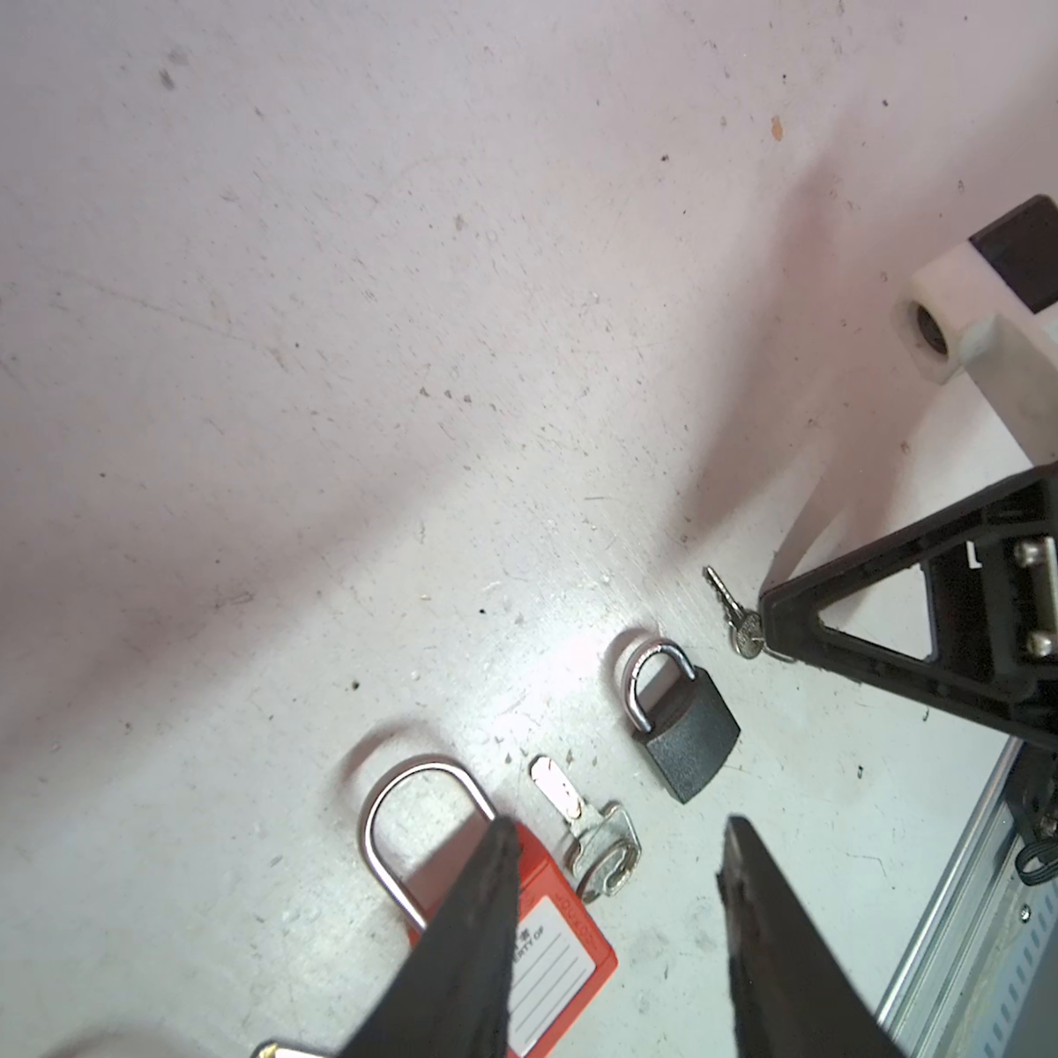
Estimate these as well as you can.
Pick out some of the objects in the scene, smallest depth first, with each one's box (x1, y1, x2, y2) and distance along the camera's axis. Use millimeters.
red padlock: [361, 756, 617, 1058]; 161 mm
small silver key: [529, 756, 641, 904]; 178 mm
small black padlock: [624, 639, 740, 802]; 192 mm

